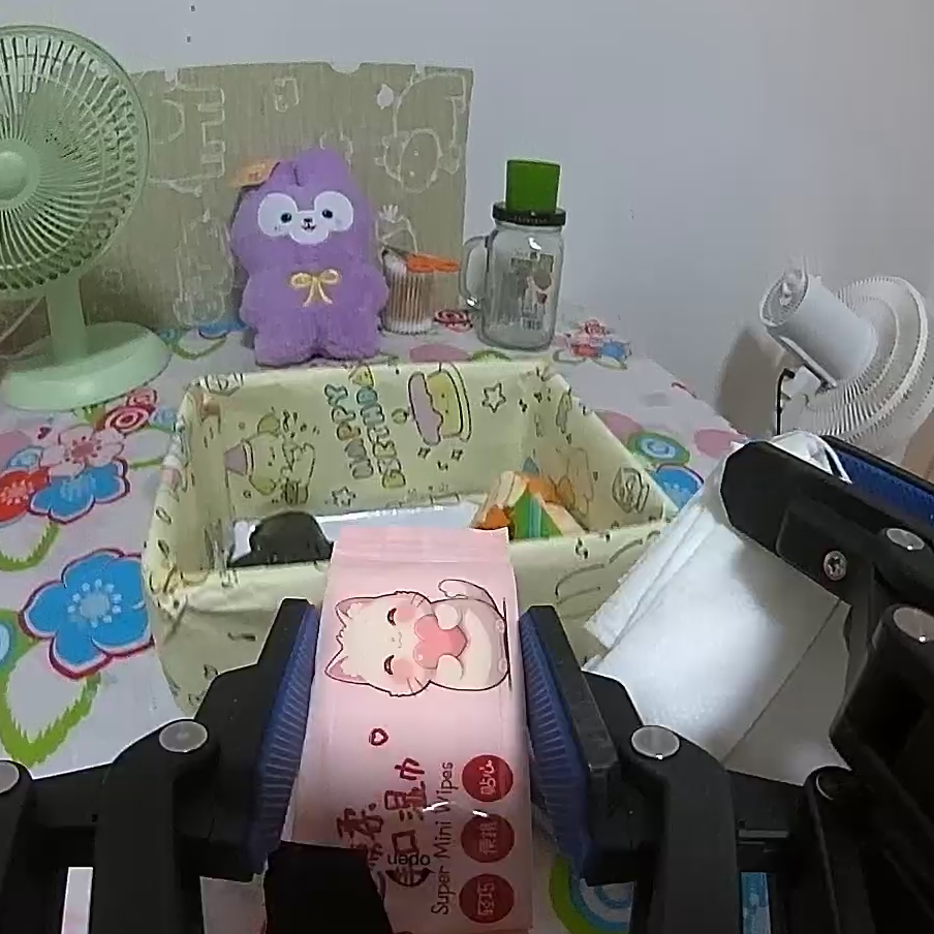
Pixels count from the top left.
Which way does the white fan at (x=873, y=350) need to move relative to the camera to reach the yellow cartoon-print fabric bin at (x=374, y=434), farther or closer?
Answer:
closer
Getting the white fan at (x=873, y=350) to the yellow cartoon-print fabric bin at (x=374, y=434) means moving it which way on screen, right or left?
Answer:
left
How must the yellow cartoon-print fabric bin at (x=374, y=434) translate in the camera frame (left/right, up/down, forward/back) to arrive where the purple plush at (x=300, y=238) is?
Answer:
left: 3.2 inches / up: 7.3 inches / forward: 8.3 inches
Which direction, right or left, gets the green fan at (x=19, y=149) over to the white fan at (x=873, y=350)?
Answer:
right
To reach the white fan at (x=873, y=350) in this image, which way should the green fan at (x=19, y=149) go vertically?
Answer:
down
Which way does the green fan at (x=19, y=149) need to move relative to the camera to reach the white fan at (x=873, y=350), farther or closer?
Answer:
farther
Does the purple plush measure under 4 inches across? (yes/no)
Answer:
no
